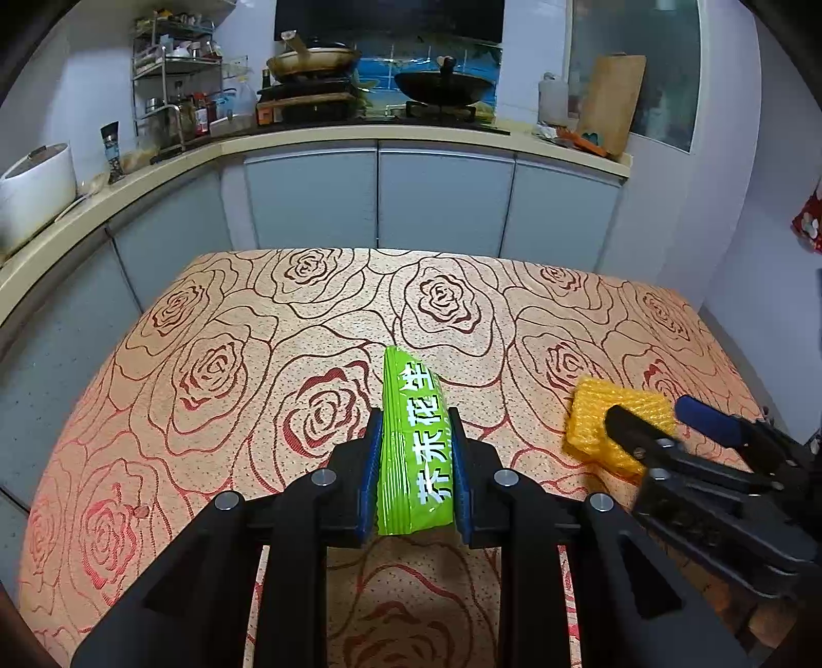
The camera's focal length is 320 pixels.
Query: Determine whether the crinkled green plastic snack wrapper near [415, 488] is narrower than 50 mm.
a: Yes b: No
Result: a
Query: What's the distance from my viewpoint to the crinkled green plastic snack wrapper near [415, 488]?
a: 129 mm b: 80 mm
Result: b
